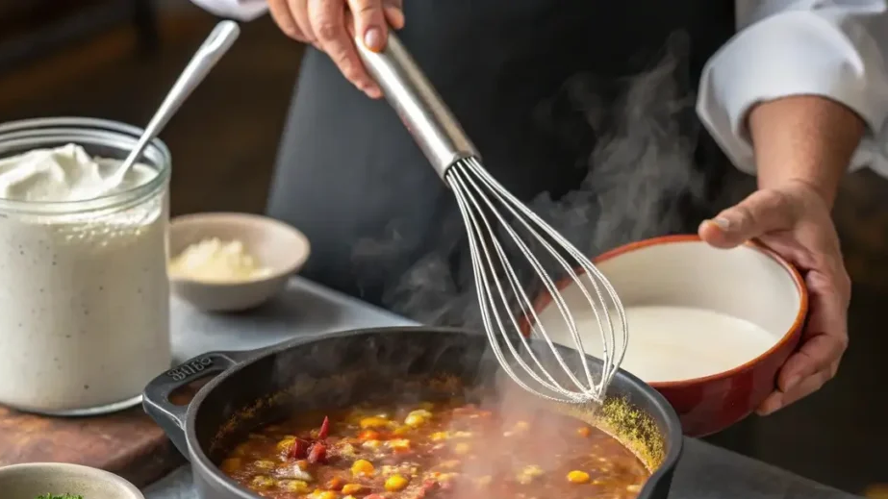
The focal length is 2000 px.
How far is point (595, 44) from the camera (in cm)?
138.3
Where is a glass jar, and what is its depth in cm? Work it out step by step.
Location: (63, 275)
Edge pixels: (44, 118), (74, 413)
Size in the image = √((74 − 44)² + (413 − 118)²) = 297 px
Real size ≈ 17.5 cm
Distance = focal length × real size / size in the image = 2000 × 17.5 / 297 = 117.8 cm
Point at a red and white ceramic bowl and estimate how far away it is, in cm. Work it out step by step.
Location: (700, 324)
Edge pixels: (544, 298), (792, 352)
Size in the image = √((792 − 544)² + (352 − 298)²) = 254 px
Real size ≈ 15.6 cm
Distance = focal length × real size / size in the image = 2000 × 15.6 / 254 = 122.8 cm
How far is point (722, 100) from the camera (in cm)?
135.9
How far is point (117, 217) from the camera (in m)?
1.164
